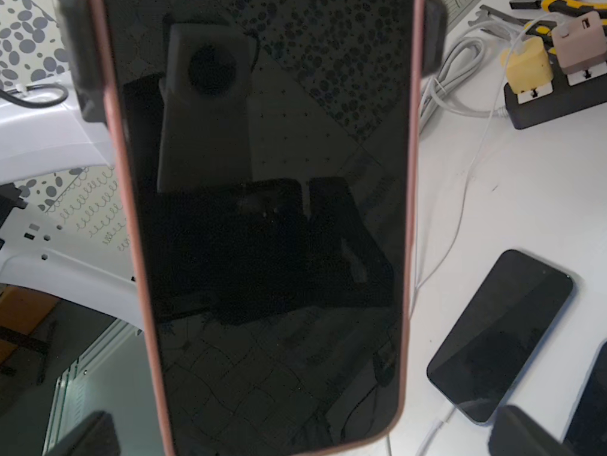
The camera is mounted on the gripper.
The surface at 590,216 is 0 inches above the table.
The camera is 16 inches above the table.
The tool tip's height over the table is 12 inches.
